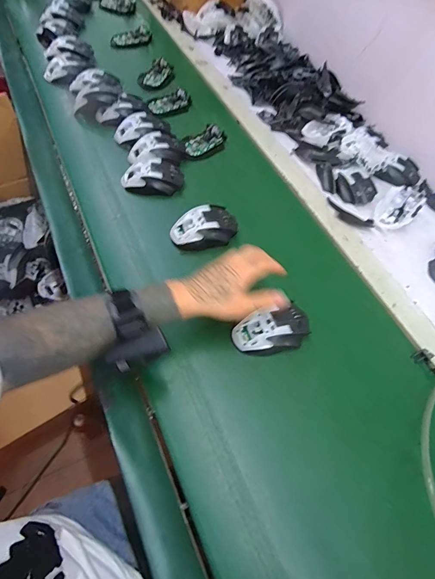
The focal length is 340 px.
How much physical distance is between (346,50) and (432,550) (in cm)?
98.8

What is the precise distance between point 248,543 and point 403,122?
841 millimetres

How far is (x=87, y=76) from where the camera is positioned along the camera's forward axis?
0.777 metres

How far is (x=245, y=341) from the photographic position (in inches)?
19.41

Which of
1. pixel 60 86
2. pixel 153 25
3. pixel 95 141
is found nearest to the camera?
pixel 95 141

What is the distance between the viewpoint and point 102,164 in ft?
2.275

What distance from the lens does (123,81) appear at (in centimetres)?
82.7

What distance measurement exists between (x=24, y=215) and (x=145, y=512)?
706 millimetres

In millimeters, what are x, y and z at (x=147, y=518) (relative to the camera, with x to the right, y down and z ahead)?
(-79, 257, 379)

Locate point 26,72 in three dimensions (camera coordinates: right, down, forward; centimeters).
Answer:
(-46.0, -52.3, 81.2)

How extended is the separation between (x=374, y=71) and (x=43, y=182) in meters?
0.751

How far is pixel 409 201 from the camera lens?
0.664 metres

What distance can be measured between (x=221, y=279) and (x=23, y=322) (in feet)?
0.755

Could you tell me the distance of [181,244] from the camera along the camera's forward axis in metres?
0.581

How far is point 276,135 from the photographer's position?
77.9 cm

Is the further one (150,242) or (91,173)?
(91,173)

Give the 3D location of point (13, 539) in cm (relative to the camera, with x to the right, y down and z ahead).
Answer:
(-16.4, 20.1, 27.1)

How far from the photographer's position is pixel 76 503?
20.43 inches

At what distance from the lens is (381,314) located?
63.9cm

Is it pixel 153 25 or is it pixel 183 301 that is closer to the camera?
pixel 183 301

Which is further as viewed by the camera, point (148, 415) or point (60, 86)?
point (60, 86)

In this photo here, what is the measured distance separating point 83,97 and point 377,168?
0.643 meters

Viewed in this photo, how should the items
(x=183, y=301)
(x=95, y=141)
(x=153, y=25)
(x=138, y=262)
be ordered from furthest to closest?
1. (x=153, y=25)
2. (x=95, y=141)
3. (x=138, y=262)
4. (x=183, y=301)
